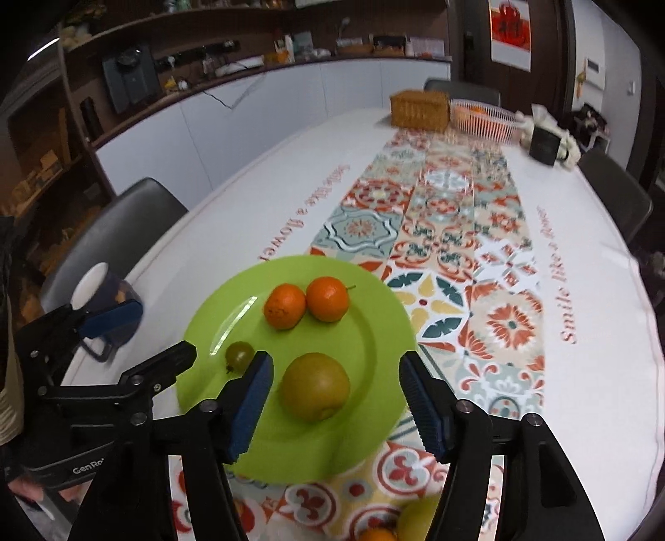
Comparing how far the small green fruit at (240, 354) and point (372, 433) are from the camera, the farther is the small green fruit at (240, 354).
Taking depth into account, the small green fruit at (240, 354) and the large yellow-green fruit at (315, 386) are 8.0 cm apart.
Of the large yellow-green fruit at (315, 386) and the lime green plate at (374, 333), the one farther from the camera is the lime green plate.
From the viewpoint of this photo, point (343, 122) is 69.7 cm away.
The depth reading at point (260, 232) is 35.5 cm.
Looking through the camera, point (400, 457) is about 16.0 cm away.
